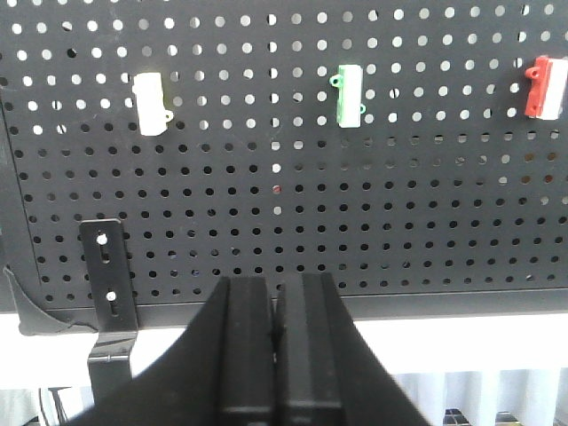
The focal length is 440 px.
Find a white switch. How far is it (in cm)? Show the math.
Location: (152, 104)
Edges: (147, 73), (158, 134)
Apparent span = sqrt((158 - 147)**2 + (134 - 73)**2) = 62 px
True span ~ 3.8 cm
Depth = focal length * true span / apparent span = 440 * 3.8 / 62 = 27.0 cm
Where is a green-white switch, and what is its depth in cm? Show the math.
Location: (350, 97)
Edges: (345, 64), (349, 127)
Apparent span = sqrt((349 - 345)**2 + (127 - 64)**2) = 63 px
True span ~ 4.0 cm
Depth = focal length * true span / apparent span = 440 * 4.0 / 63 = 27.9 cm
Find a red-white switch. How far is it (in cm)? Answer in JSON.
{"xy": [543, 88], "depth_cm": 28.0}
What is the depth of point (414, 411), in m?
0.065
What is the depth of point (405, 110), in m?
0.301
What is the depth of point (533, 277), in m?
0.342
